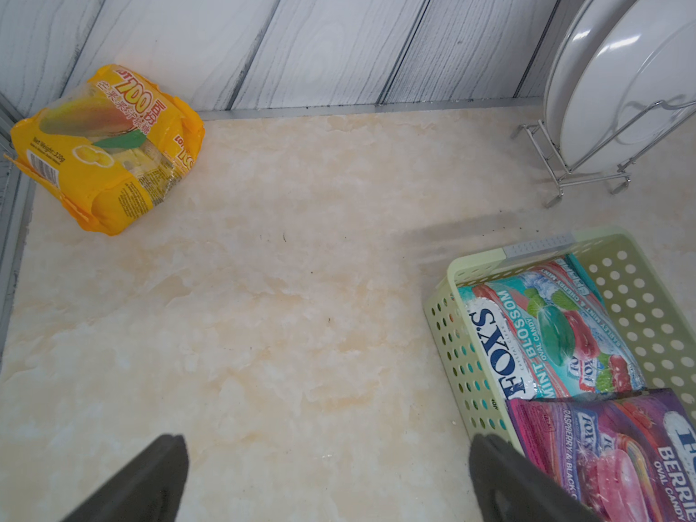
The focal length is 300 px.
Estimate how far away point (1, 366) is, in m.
0.289
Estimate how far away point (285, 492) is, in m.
0.272
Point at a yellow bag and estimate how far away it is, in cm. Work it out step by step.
Location: (110, 146)
Opposite edges: (56, 196), (158, 88)
Size in the image = sqrt((158 - 56)^2 + (196 - 88)^2) = 149 px
Actual size ≈ 15.4 cm
Depth = focal length * actual size / size in the image = 300 * 15.4 / 149 = 31.0 cm
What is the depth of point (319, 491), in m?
0.275
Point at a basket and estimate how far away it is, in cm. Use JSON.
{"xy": [652, 325], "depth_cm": 29.5}
